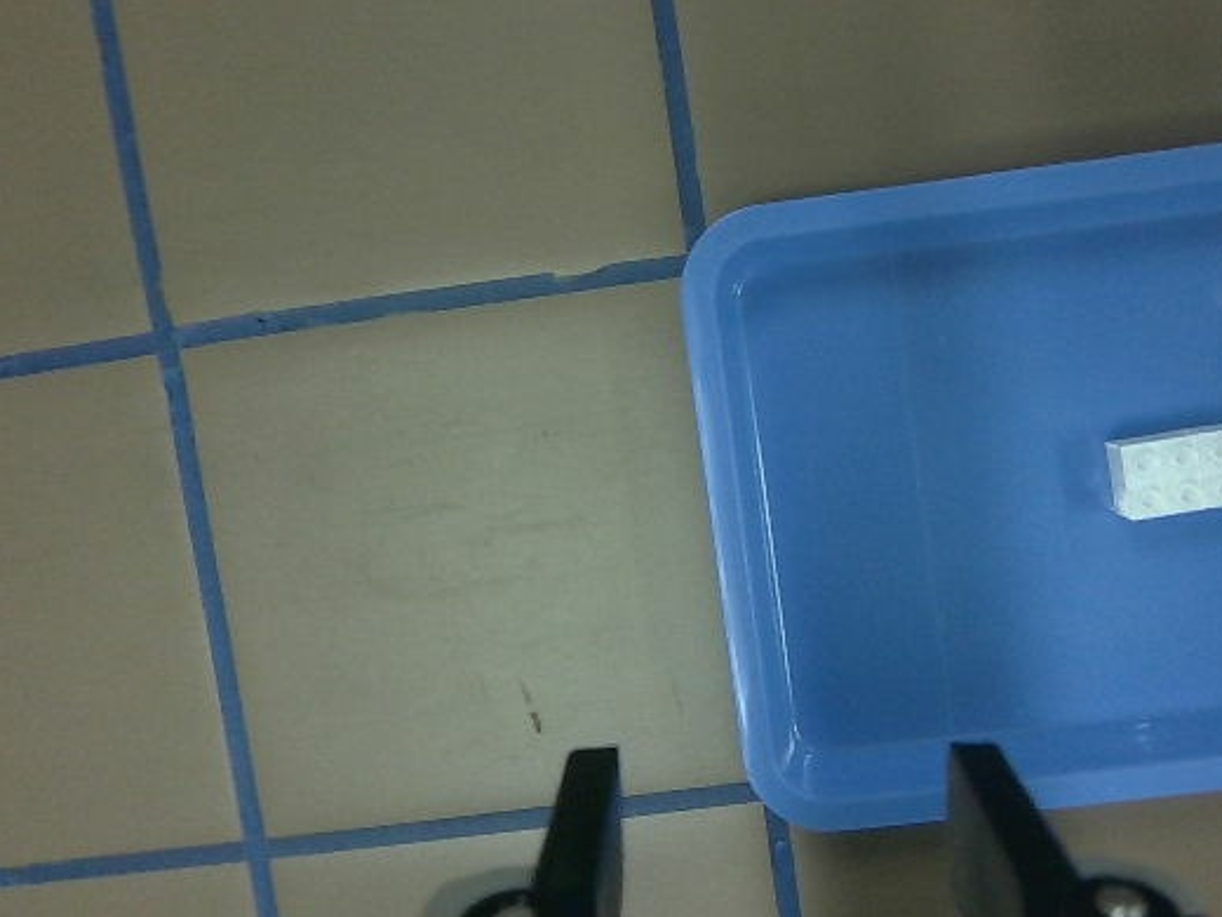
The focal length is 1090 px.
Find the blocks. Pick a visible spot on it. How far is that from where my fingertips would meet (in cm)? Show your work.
Where the fingertips would meet: pixel (781, 807), depth ≈ 16.0 cm
Blocks: pixel (1194, 469), depth ≈ 45.4 cm
Ahead = object depth - fingertip depth = 45.4 - 16.0 = 29.4 cm
Right of the fingertips ≈ 19.5 cm
Down from the fingertips ≈ -3.5 cm
Total distance = √(ahead² + right² + down²) = √(29.4² + 19.5² + (-3.5)²) = 35.5 cm
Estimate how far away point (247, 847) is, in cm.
50.5
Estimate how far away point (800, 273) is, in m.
0.472
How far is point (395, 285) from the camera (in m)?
0.481
